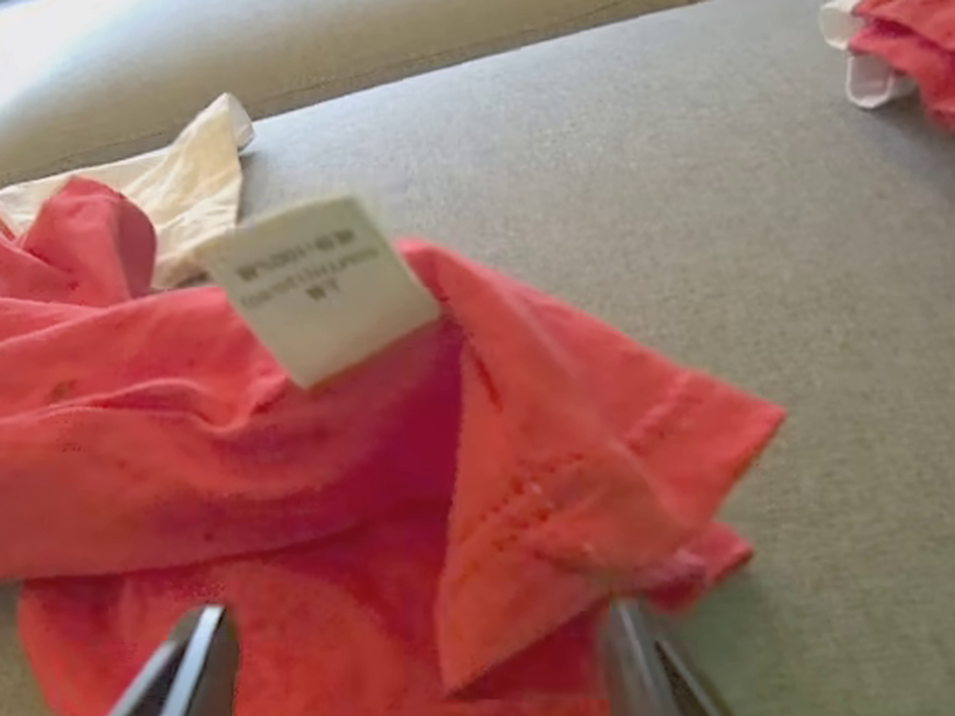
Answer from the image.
How far does the camera sit from the white care label?
A. 5.5 in
B. 2.9 in
C. 19.4 in
D. 10.3 in
A
I'm about to grab the white care label. How wide is it?
1.0 in
